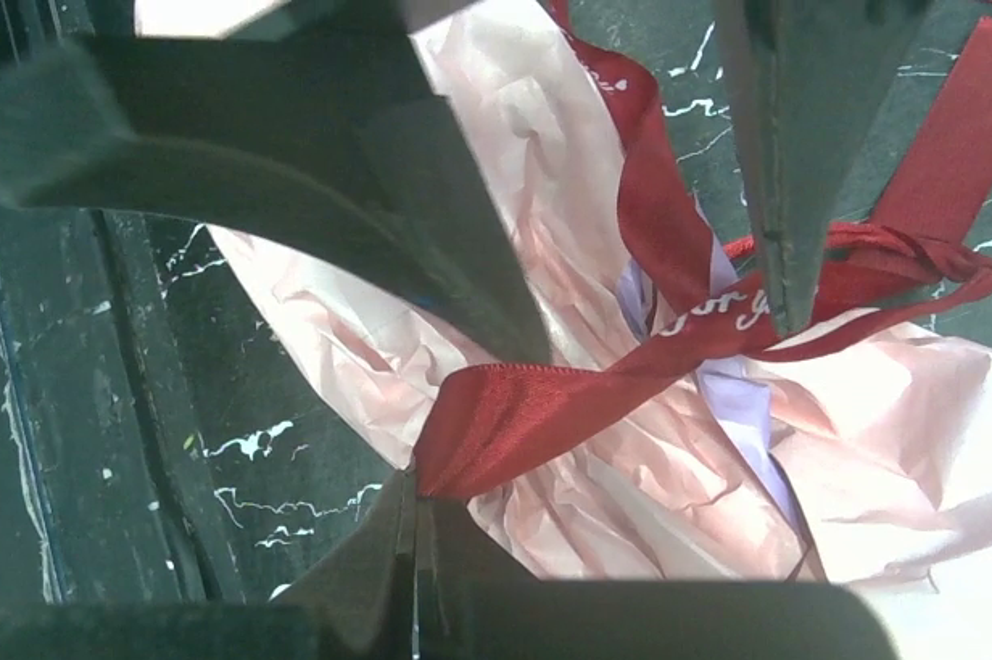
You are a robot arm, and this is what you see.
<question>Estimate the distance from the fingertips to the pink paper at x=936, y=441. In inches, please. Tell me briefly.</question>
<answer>Estimated at 5.4 inches.</answer>
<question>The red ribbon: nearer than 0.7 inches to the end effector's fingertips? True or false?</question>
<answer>False.</answer>
